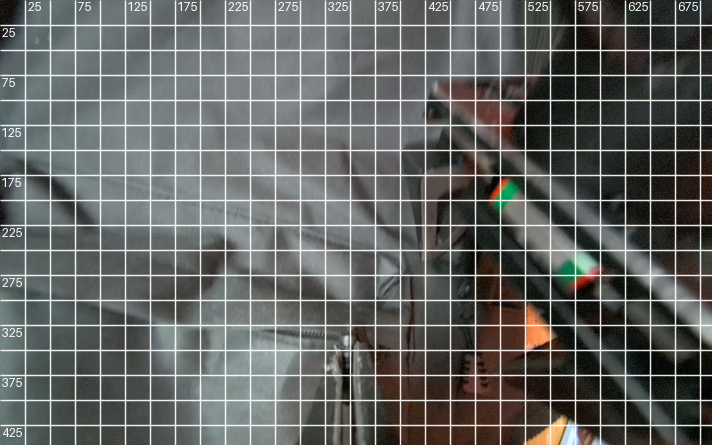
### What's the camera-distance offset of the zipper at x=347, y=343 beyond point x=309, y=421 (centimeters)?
3.5 cm

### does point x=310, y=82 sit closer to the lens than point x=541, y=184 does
nope

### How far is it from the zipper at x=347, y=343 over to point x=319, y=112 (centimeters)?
11.7 cm

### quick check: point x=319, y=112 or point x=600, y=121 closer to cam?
point x=600, y=121

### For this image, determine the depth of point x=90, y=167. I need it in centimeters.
10.5 cm

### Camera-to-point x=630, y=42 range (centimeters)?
5.7 cm

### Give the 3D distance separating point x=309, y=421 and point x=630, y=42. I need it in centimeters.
11.2 cm

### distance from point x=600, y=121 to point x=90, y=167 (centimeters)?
18.0 cm

